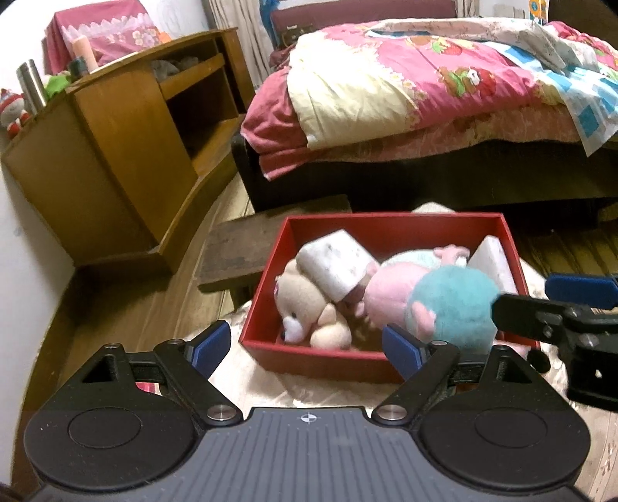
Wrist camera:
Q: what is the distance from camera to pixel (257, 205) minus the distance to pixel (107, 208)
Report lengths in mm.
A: -91
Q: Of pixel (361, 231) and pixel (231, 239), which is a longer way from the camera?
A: pixel (231, 239)
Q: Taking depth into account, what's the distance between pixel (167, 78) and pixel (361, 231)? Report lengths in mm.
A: 848
